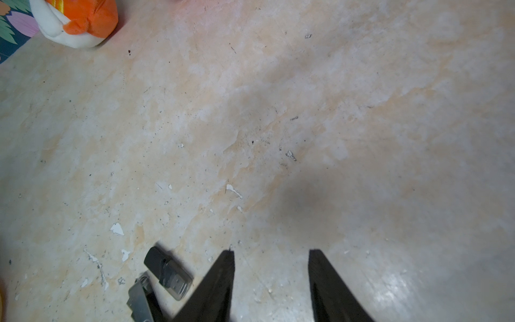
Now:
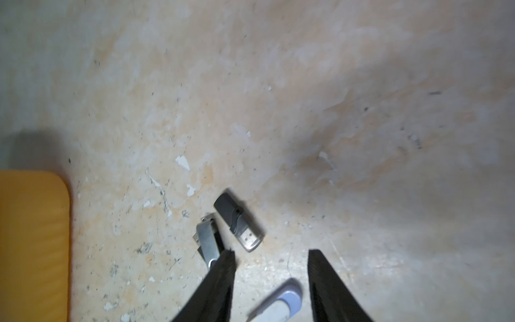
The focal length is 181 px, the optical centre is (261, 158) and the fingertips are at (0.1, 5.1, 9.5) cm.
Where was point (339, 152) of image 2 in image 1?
[240, 181]
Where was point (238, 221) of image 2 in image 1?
[165, 271]
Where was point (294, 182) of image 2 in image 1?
[211, 217]
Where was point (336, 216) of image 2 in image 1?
[249, 238]
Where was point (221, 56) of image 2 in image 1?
[144, 130]
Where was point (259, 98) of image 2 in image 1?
[175, 155]
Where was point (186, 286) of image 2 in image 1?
out of view
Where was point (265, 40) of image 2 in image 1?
[175, 111]
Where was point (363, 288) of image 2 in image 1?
[284, 301]
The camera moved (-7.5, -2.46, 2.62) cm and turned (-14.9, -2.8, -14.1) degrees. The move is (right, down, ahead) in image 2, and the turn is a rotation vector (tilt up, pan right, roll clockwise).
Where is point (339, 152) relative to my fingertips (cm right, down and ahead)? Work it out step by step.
In image 1: (240, 181)
Lens distortion: small
Without the rotation = (240, 181) rotated by (14.9, 2.8, 14.1) degrees = (250, 129)
Parallax in x = 250 - 339 = -89 px
Pixels from centre = 250 - 261 = -11 px
Depth = (focal length * move right - pixels from centre * move ahead) / parallax = (181 * (-7.5) - (-11) * 2.62) / (-89) = (-1357.5 - (-28.82)) / (-89) = -1328.68 / (-89) = 14.9 cm
Right of the camera = (x - centre x) * depth / focal length = (339 - 261) * 14.9 / 181 = 6.4 cm
Down from the camera = (y - centre y) * depth / focal length = (152 - 158) * 14.9 / 181 = -0.5 cm
Offset = (right, down, depth) - fingertips = (6.4, -0.5, 14.9) - (0.1, 5.1, 9.5) = (6.3, -5.6, 5.4) cm
Would the fingertips close on that exact spot? no
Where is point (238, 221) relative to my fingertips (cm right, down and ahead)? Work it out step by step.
In image 1: (165, 271)
Lens distortion: small
Without the rotation = (165, 271) rotated by (14.9, 2.8, 14.1) degrees = (169, 191)
Parallax in x = 169 - 238 = -69 px
Pixels from centre = 169 - 261 = -92 px
Depth = (focal length * move right - pixels from centre * move ahead) / parallax = (181 * (-7.5) - (-92) * 2.62) / (-69) = (-1357.5 - (-241.04)) / (-69) = -1116.46 / (-69) = 16.2 cm
Right of the camera ~ -2.1 cm
Down from the camera ~ 5.3 cm
Offset = (right, down, depth) - fingertips = (-2.1, 5.3, 16.2) - (0.1, 5.1, 9.5) = (-2.2, 0.2, 6.7) cm
Would the fingertips close on that exact spot? no
